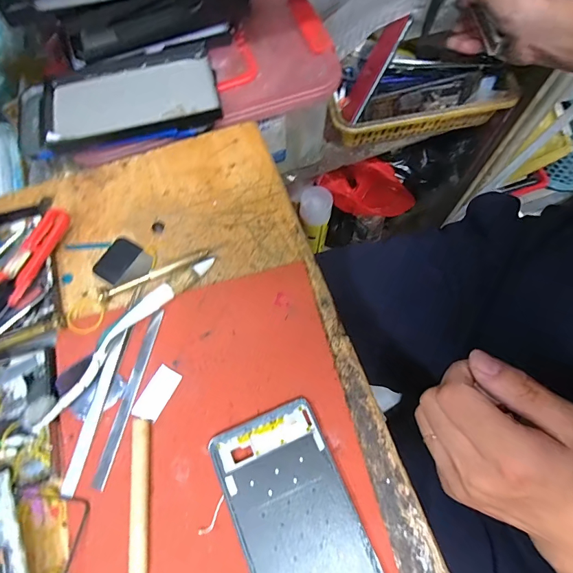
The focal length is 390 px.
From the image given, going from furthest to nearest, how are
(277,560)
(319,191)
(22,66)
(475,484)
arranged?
(319,191) > (22,66) > (277,560) > (475,484)

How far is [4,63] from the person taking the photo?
1.604 feet

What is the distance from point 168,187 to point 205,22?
19.9 centimetres

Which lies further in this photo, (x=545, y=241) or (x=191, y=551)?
(x=545, y=241)

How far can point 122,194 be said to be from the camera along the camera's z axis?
13.58 inches

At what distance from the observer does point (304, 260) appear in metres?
0.321

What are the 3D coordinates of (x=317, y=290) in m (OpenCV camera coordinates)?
(0.025, 0.004, 0.312)

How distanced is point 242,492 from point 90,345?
0.155m

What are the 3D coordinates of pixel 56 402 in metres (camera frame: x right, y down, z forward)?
(-0.156, 0.079, 0.263)

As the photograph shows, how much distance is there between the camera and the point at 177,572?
242 mm

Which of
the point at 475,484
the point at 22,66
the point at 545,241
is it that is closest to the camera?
the point at 475,484

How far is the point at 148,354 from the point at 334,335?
0.143 metres

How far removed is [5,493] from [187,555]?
0.115m

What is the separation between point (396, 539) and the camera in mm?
252

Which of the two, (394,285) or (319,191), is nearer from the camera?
(394,285)

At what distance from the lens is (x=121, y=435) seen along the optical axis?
0.273 metres

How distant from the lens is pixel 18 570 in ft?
0.725

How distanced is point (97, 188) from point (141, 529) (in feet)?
0.897

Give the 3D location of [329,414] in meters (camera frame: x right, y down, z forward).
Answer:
(0.031, 0.091, 0.276)

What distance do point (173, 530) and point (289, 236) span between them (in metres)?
0.228

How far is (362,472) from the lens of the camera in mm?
265

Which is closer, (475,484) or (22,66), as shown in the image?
(475,484)

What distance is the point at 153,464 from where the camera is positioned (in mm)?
264
